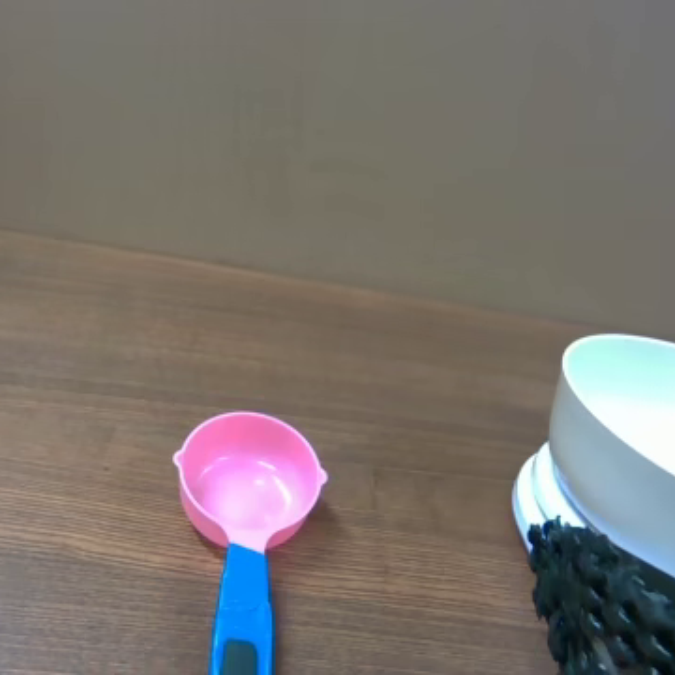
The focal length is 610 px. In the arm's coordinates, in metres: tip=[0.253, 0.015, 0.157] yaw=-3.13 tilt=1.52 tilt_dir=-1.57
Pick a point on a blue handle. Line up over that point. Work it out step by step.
Blue handle: pixel (240, 644)
Going straight down, the gripper lands: below the picture
Offset right in the picture: about 0.014 m
Offset up in the picture: about 0.088 m
Picture right, in the arm's axes = (cos(yaw), sin(yaw)) = (cos(-3.13), sin(-3.13)) = (-1.000, -0.012)
Picture up, in the arm's axes = (-sin(yaw), cos(yaw)) = (0.012, -1.000)
Move = offset right * picture right + offset up * picture up = 0.014 * (-1.000, -0.012) + 0.088 * (0.012, -1.000) = (-0.013, -0.088) m
Target = tip + move = (0.253, 0.015) + (-0.013, -0.088) = (0.240, -0.073) m
Length of the move = sqrt((-0.013)^2 + (-0.088)^2) = 0.089 m
Lined up before the move (within 0.02 m)? 0.089 >= 0.02, so no
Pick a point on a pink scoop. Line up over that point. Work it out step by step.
Pink scoop: pixel (254, 477)
Going straight down, the gripper lands: below the picture
Offset right in the picture: about 0.018 m
Offset up in the picture: about 0.195 m
Picture right, in the arm's axes = (cos(yaw), sin(yaw)) = (cos(-3.13), sin(-3.13)) = (-1.000, -0.012)
Picture up, in the arm's axes = (-sin(yaw), cos(yaw)) = (0.012, -1.000)
Move = offset right * picture right + offset up * picture up = 0.018 * (-1.000, -0.012) + 0.195 * (0.012, -1.000) = (-0.016, -0.195) m
Target = tip + move = (0.253, 0.015) + (-0.016, -0.195) = (0.237, -0.180) m
Length of the move = sqrt((-0.016)^2 + (-0.195)^2) = 0.196 m
Lined up before the move (within 0.02 m)? 0.196 >= 0.02, so no
